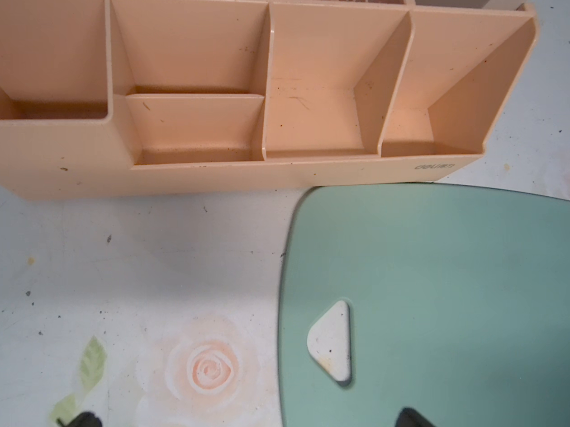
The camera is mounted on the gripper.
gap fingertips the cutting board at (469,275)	24.1 centimeters
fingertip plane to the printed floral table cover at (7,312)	9.2 centimeters
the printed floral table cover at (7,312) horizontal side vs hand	left
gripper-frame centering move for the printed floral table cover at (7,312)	left: 15.7 centimeters, down: 4.4 centimeters
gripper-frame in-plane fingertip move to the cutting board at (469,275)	right: 18.2 centimeters, down: 5.5 centimeters
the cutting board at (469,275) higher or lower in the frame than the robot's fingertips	higher
